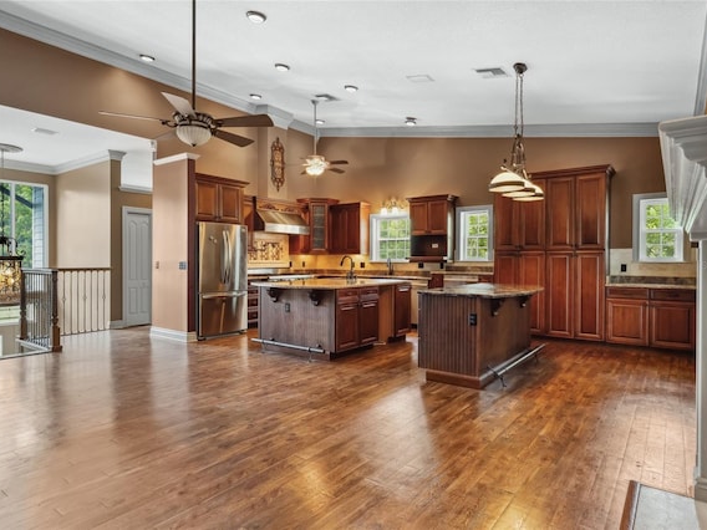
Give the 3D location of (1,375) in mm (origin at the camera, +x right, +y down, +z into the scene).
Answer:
(-3617, 1133, 4712)

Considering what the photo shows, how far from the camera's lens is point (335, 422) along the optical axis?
3467 mm

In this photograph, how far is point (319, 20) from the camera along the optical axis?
4.75 metres

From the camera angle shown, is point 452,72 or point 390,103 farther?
point 390,103

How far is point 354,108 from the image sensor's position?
307 inches

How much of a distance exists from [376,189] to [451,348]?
5188 mm

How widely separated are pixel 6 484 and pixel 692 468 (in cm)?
388

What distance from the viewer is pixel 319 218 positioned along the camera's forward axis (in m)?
9.25

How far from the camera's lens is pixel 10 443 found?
3014 millimetres

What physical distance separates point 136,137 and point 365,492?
614 cm

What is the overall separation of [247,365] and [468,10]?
429cm

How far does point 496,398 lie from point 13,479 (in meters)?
3.49

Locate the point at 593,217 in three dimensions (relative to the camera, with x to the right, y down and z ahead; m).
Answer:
(3.45, -0.69, 6.72)

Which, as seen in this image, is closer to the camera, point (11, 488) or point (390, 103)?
point (11, 488)

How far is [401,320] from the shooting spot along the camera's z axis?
6.96 meters

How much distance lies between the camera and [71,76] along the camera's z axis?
586cm

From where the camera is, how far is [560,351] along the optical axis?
622cm

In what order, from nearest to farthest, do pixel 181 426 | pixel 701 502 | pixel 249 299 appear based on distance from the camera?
pixel 701 502
pixel 181 426
pixel 249 299

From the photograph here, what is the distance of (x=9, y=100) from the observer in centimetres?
534

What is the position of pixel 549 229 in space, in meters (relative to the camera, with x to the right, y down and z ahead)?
(2.96, -0.54, 7.03)

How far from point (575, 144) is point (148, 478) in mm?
7291

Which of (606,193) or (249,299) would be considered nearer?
(606,193)

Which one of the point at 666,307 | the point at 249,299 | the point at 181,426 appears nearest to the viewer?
the point at 181,426
